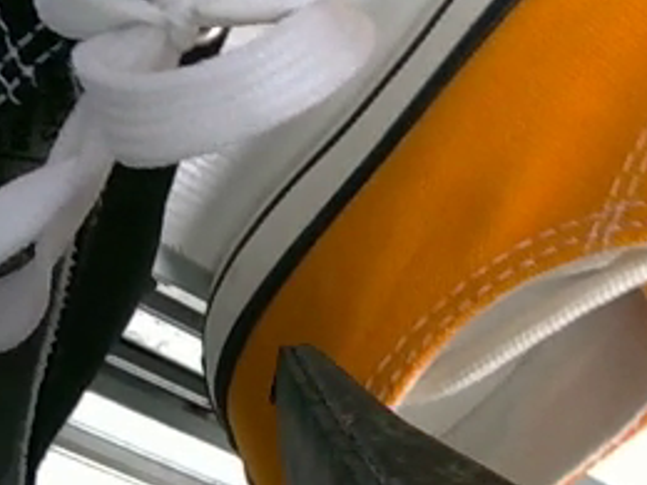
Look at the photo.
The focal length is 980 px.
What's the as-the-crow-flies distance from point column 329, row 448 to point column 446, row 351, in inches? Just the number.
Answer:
2.4
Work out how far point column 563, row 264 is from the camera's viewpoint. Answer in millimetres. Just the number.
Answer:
162
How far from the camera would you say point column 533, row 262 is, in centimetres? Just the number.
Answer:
16.3
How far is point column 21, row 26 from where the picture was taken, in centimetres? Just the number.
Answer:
11.2
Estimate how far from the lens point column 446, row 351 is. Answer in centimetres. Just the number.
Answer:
16.9
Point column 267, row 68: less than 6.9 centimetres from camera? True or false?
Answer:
False.
